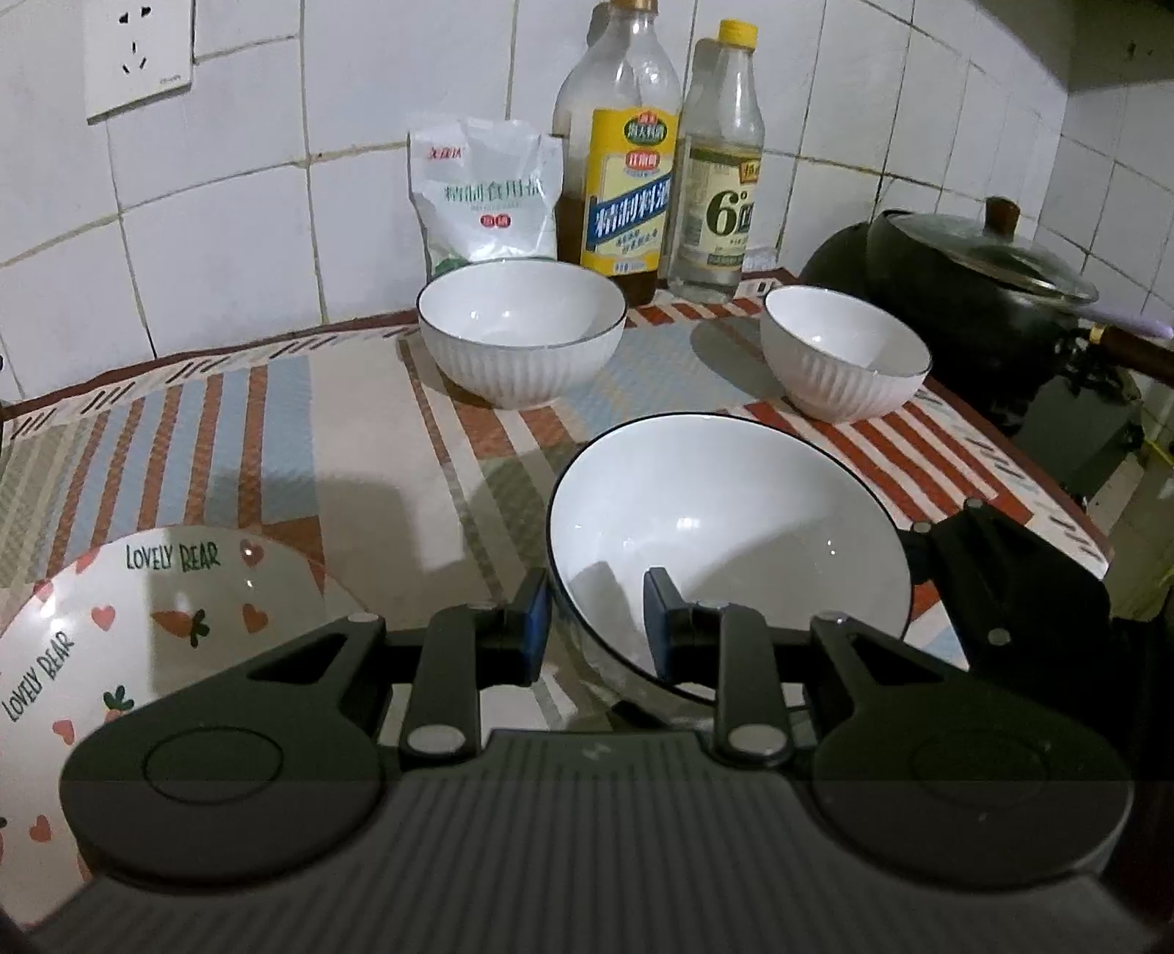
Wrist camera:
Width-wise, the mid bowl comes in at 4.5 inches.
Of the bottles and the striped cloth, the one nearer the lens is the striped cloth.
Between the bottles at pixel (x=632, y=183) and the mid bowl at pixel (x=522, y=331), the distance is 5.4 inches.
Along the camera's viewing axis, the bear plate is 5.9 inches out.
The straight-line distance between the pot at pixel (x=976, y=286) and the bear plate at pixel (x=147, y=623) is 23.4 inches.
